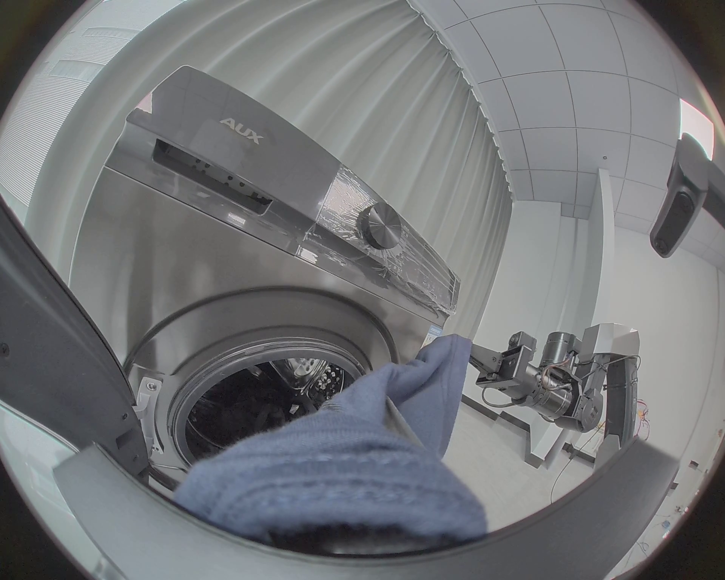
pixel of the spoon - no spoon visible
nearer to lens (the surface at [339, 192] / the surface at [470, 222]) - the surface at [339, 192]
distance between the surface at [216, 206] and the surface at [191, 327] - 11.7 cm
